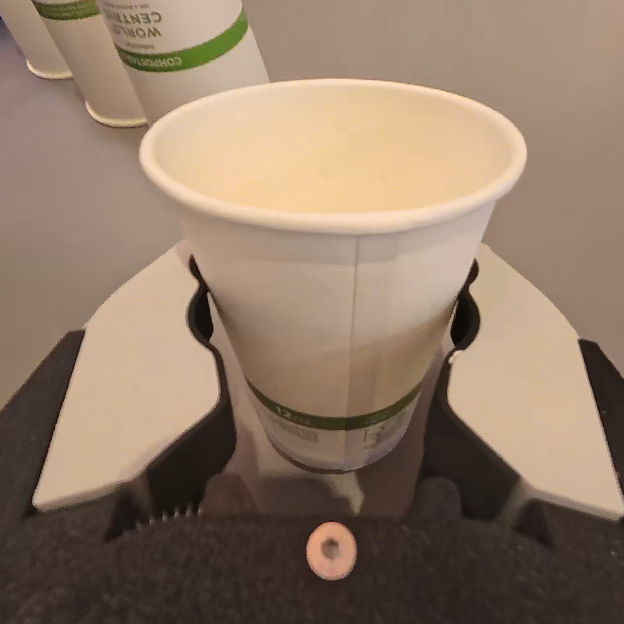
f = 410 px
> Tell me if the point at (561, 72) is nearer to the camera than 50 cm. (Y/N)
Y
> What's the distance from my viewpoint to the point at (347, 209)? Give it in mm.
approx. 139 mm
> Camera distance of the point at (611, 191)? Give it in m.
approx. 0.206 m
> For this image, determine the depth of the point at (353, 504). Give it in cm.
approx. 16.3 cm
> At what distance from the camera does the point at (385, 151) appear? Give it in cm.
approx. 12.5 cm
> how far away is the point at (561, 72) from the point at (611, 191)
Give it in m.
approx. 0.111 m
